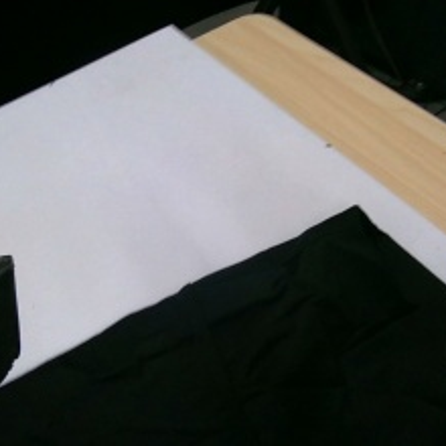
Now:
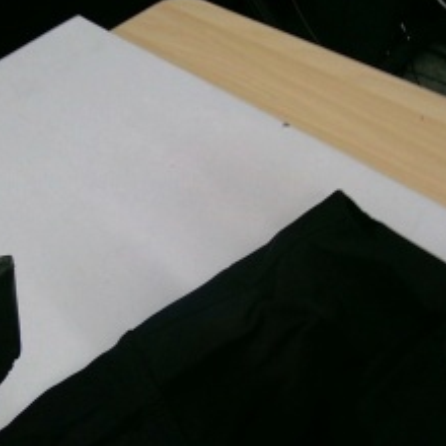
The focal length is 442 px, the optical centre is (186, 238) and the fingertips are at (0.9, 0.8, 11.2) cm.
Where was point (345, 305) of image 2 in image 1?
[346, 288]
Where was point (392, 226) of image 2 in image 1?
[394, 237]
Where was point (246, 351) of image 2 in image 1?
[270, 308]
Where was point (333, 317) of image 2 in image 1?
[336, 295]
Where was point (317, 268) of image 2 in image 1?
[330, 259]
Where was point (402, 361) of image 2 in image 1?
[381, 333]
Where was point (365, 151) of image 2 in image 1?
[391, 174]
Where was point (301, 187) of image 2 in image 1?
[330, 197]
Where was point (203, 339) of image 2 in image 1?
[242, 295]
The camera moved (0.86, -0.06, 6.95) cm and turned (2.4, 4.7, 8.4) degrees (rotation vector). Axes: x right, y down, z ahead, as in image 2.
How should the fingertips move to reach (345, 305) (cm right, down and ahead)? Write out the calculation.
Same point in image 1: (346, 288)
Lens distortion: small
With the camera's turn undone = (346, 288) rotated by (-2.4, -4.7, -8.4) degrees = (314, 284)
Shift in x = 314 - 345 = -31 px
Pixels from centre = 314 - 186 = 128 px
Depth = (focal length * move right - pixels from centre * move ahead) / shift = (442 * 0.86 - 128 * 6.95) / (-31) = (380.12 - 889.6) / (-31) = -509.48 / (-31) = 16.4 cm
Right of the camera = (x - centre x) * depth / focal length = (345 - 186) * 16.4 / 442 = 5.9 cm
Down from the camera = (y - centre y) * depth / focal length = (305 - 238) * 16.4 / 442 = 2.5 cm
Offset = (right, down, depth) - fingertips = (5.9, 2.5, 16.4) - (0.9, 0.8, 11.2) = (5.0, 1.7, 5.2) cm
Between the fingers? no
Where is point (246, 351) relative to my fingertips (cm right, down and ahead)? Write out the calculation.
Same point in image 1: (270, 308)
Lens distortion: small
With the camera's turn undone = (270, 308) rotated by (-2.4, -4.7, -8.4) degrees = (244, 316)
Shift in y = 316 - 351 = -35 px
Pixels from centre = 316 - 238 = 78 px
Depth = (focal length * move down - pixels from centre * move ahead) / shift = (442 * (-0.06) - 78 * 6.95) / (-35) = (-26.52 - 542.1) / (-35) = -568.62 / (-35) = 16.2 cm
Right of the camera = (x - centre x) * depth / focal length = (246 - 186) * 16.2 / 442 = 2.2 cm
Down from the camera = (y - centre y) * depth / focal length = (351 - 238) * 16.2 / 442 = 4.1 cm
Offset = (right, down, depth) - fingertips = (2.2, 4.1, 16.2) - (0.9, 0.8, 11.2) = (1.3, 3.3, 5.0) cm
Between the fingers? no
